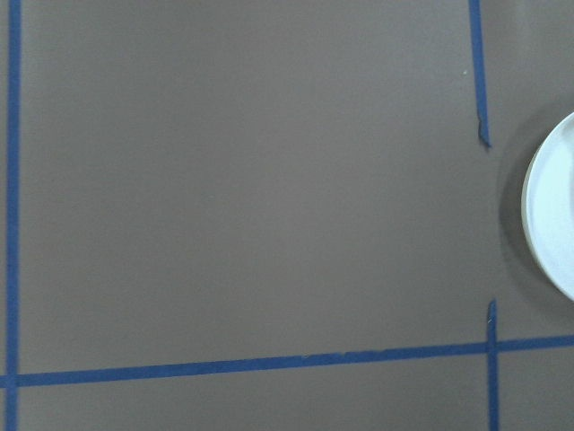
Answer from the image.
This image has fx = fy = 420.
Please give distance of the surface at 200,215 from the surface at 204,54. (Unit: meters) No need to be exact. approximately 0.14 meters
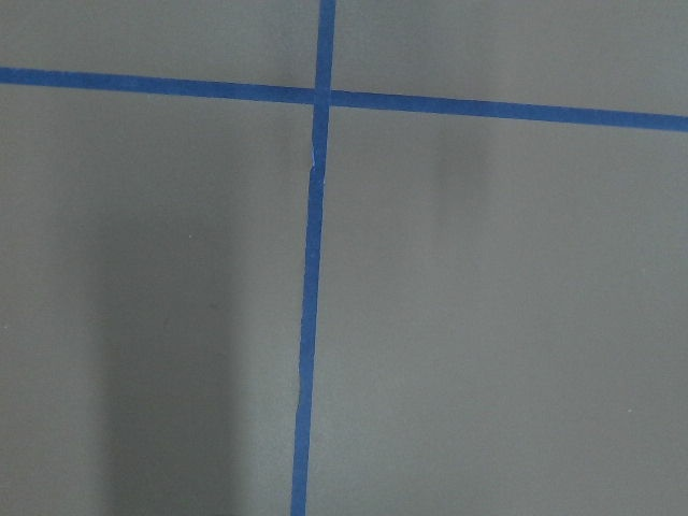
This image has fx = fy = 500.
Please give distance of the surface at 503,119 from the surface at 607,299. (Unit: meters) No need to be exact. approximately 0.14 meters
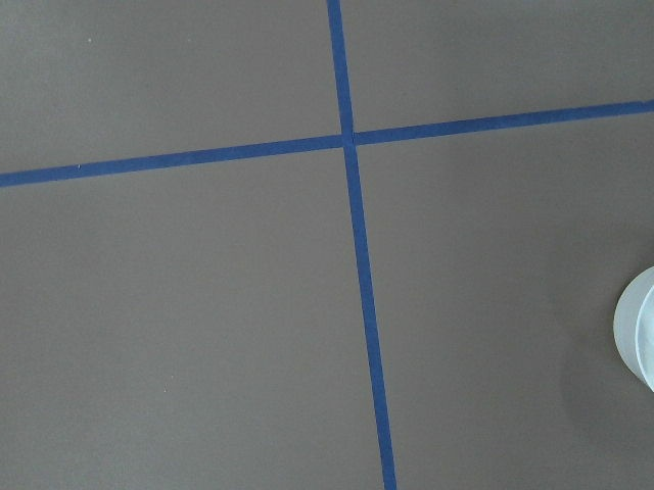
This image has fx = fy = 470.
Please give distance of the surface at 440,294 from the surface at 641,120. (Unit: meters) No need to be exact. approximately 0.21 meters
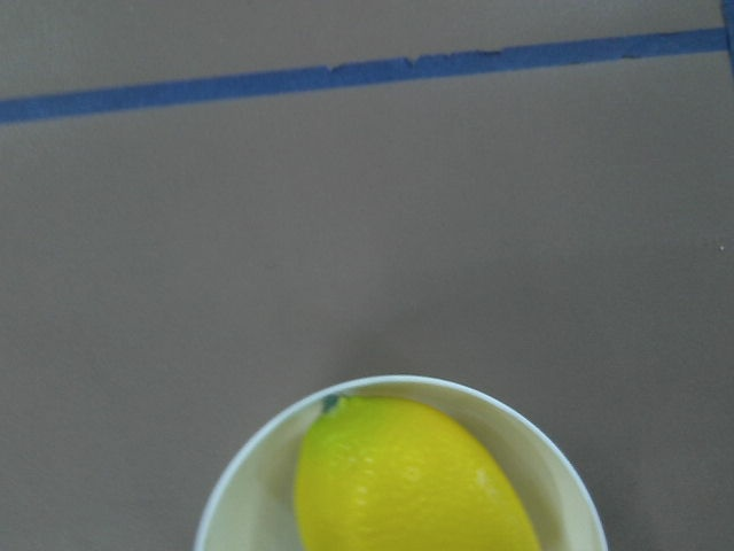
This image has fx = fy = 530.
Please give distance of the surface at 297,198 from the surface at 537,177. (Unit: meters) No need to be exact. approximately 0.09 meters
